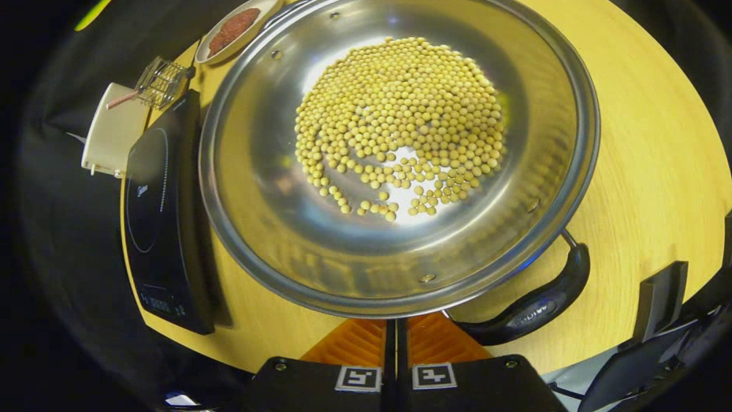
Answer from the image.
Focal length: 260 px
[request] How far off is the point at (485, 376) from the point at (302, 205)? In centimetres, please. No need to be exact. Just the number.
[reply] 17
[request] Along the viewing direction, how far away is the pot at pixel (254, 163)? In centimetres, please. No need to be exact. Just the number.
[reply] 19
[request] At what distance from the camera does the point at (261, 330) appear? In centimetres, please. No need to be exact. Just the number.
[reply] 23
